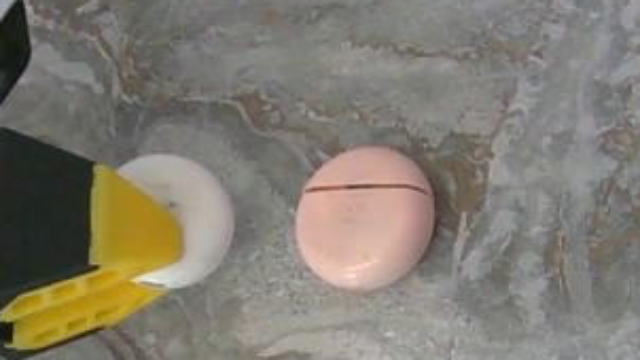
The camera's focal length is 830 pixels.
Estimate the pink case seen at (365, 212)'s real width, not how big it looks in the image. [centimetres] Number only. 4.9
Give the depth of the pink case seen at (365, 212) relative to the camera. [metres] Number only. 0.276
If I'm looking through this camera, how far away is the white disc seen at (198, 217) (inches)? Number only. 11.4
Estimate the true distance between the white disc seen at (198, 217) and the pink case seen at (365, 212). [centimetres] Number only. 5.8
